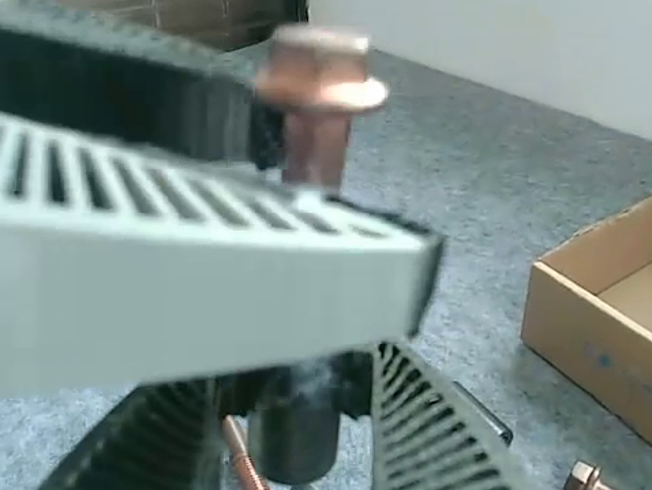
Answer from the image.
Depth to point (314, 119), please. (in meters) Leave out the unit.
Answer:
0.090
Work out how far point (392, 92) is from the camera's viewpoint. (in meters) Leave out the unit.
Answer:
0.596
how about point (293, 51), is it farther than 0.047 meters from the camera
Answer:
Yes.
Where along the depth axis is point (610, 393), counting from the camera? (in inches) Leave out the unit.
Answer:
10.9
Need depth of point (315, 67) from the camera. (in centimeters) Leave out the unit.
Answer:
8.7
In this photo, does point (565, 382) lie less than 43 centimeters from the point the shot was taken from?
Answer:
Yes.
